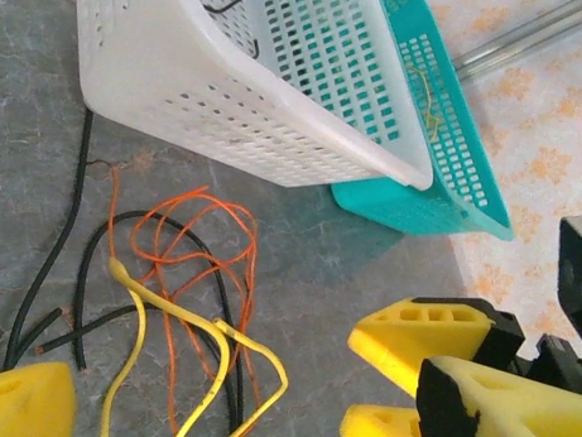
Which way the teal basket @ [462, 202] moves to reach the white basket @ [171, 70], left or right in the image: left.
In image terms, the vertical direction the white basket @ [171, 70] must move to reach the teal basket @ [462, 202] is down.
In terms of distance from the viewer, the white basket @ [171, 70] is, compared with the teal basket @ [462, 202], closer.
